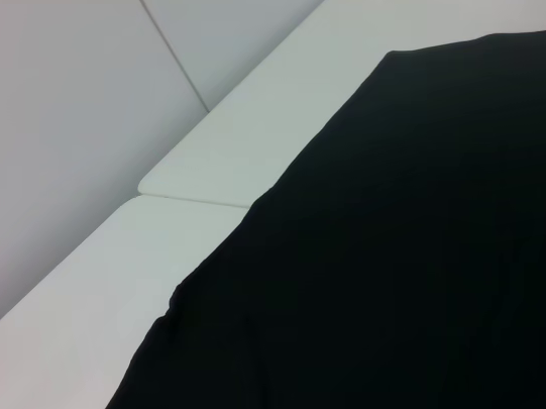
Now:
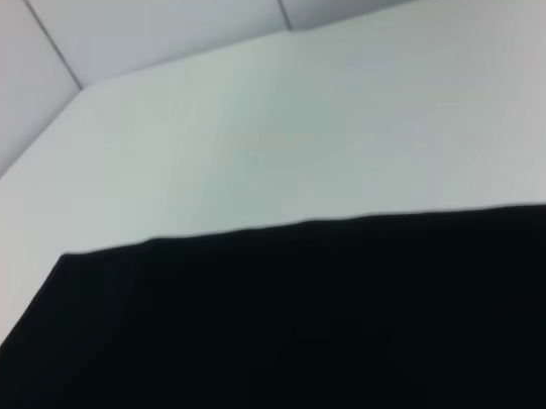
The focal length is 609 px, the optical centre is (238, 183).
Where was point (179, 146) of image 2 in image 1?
[483, 10]
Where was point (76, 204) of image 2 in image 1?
[360, 67]
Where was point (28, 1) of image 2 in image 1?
out of view
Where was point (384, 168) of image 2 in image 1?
out of view
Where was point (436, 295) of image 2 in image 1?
out of view
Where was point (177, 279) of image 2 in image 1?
[493, 133]
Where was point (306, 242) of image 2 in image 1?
out of view
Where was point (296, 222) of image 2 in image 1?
out of view
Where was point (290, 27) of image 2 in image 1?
out of view
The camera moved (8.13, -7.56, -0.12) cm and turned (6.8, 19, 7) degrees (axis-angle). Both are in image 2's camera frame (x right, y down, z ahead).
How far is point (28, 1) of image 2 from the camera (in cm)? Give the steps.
In image 1: out of view, so can't triangulate
Depth by eye ≈ 93.7 cm
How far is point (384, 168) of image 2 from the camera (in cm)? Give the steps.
In image 1: out of view, so can't triangulate
Depth by eye ≈ 52.5 cm
